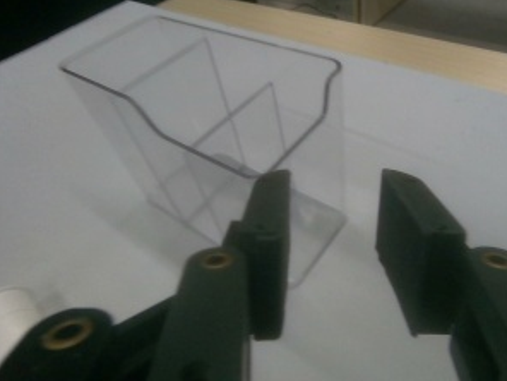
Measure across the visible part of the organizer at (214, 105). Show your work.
Actual size: about 15.0 cm
Edges: (88, 48), (342, 189)
Size in the image = sqrt((342 - 88)^2 + (189 - 48)^2) = 291 px
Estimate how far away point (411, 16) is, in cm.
182.9
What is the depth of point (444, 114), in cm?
28.0
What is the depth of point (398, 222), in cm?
8.7
